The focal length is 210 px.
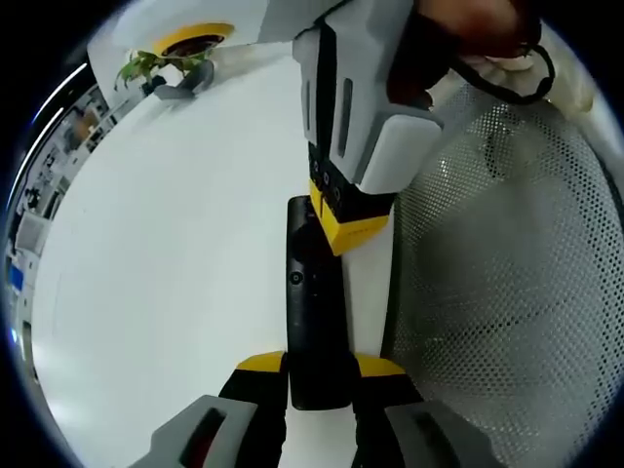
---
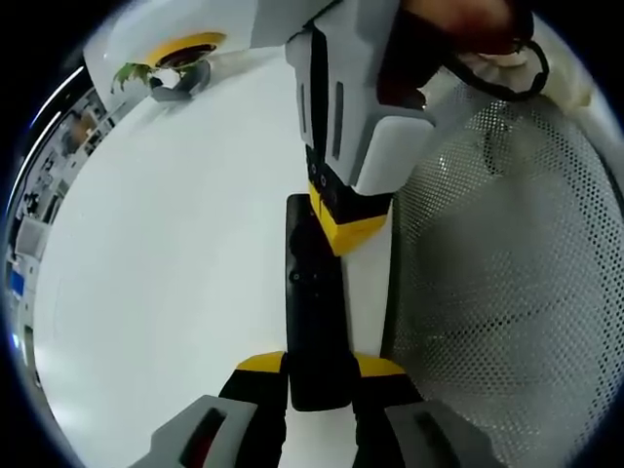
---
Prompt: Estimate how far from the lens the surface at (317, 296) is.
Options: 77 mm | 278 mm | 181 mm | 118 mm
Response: 118 mm

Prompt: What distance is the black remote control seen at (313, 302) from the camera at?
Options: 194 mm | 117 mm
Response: 117 mm

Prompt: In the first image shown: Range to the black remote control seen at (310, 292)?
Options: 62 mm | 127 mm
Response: 127 mm

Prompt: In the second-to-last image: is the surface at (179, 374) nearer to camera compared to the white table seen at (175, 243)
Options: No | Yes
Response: Yes

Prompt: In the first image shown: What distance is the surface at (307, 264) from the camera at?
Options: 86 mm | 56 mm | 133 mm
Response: 133 mm

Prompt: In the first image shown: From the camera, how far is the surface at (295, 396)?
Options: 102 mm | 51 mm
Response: 102 mm

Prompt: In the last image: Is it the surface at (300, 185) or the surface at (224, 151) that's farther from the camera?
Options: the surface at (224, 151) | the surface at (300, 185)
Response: the surface at (224, 151)

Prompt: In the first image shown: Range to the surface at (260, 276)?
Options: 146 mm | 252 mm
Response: 146 mm

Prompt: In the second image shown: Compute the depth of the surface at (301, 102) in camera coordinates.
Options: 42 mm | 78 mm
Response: 78 mm

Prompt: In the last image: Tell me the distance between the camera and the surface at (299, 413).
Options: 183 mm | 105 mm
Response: 105 mm

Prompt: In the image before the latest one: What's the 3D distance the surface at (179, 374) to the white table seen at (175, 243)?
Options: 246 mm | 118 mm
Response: 118 mm

